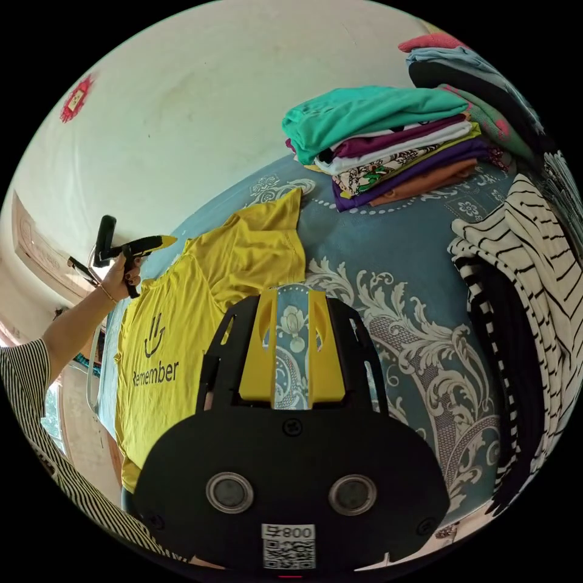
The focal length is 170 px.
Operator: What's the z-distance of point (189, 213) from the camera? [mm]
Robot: 755 mm
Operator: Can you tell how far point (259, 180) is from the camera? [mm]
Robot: 561 mm
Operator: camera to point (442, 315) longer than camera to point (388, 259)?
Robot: No
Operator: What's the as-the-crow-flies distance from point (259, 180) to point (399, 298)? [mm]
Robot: 636 mm
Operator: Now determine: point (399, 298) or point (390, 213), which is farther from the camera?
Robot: Point (390, 213)
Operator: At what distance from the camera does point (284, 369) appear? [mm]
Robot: 218 mm
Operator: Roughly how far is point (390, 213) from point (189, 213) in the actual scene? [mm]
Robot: 938 mm
